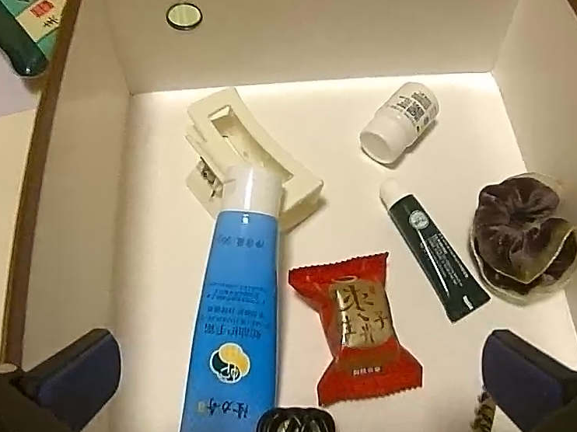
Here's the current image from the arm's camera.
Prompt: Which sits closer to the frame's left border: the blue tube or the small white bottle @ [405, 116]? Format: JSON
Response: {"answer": "the blue tube"}

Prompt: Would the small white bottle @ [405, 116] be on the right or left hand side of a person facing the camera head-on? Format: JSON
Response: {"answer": "left"}

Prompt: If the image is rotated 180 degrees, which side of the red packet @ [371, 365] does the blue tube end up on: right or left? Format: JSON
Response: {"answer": "right"}

